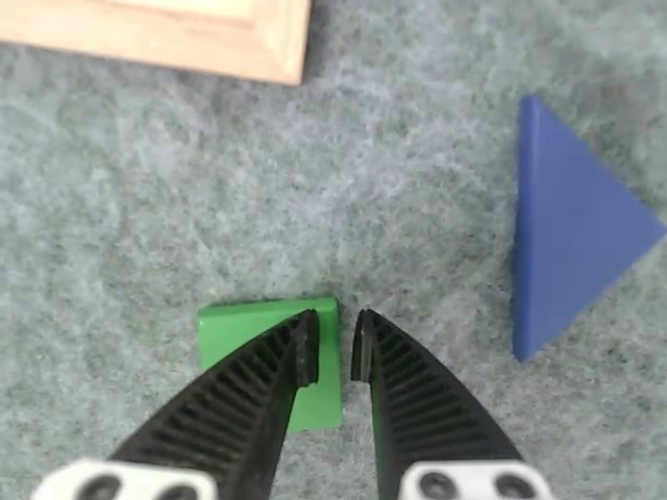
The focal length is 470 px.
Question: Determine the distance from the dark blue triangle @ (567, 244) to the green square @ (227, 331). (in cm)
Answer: 8.7

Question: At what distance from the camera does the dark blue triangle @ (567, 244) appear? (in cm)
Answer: 11.5

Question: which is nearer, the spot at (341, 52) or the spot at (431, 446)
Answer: spot at (431, 446)

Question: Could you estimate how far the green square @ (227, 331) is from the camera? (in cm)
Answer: 12.0

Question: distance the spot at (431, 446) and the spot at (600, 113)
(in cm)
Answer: 8.9

